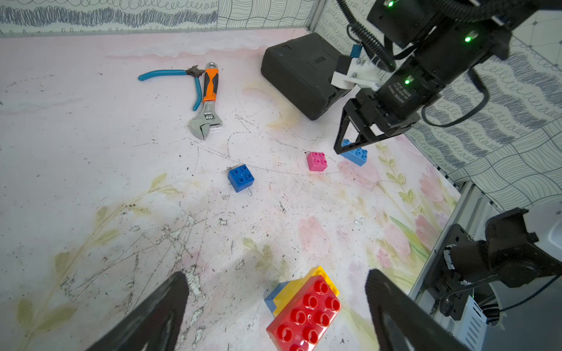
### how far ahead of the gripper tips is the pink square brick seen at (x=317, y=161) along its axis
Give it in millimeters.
The forward offset of the pink square brick seen at (x=317, y=161) from the gripper's fingertips along the tool axis is 296 mm.

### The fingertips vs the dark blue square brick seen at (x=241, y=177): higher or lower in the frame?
The fingertips are lower in the frame.

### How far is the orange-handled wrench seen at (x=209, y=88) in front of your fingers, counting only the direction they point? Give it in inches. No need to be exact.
Ignoring sideways offset, the orange-handled wrench seen at (x=209, y=88) is ahead of the fingertips along the gripper's pointing direction by 14 in.

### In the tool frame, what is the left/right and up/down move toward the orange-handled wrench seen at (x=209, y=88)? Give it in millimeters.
To line the gripper up with the orange-handled wrench seen at (x=209, y=88) in its own frame, it should move 136 mm left and 47 mm up.

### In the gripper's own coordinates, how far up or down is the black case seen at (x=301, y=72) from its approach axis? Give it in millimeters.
The up/down move of the end effector in its own frame that lines it up with the black case seen at (x=301, y=72) is 72 mm up.

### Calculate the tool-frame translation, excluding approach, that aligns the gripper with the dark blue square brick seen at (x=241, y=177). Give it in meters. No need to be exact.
The sideways and vertical offset from the gripper's axis to the dark blue square brick seen at (x=241, y=177) is 0.06 m left and 0.06 m down.

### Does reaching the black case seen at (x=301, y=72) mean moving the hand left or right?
To center on the black case seen at (x=301, y=72), the arm must translate right.

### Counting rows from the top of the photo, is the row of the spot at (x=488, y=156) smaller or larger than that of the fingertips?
The row number is smaller for the spot at (x=488, y=156).

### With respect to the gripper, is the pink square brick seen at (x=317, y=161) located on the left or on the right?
The pink square brick seen at (x=317, y=161) lies to the gripper's right.

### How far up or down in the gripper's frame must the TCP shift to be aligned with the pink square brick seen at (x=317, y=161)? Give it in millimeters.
The TCP, moving up or down in the gripper frame to center on the pink square brick seen at (x=317, y=161), needs to go 74 mm down.

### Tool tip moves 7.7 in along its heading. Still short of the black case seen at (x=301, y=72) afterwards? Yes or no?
yes

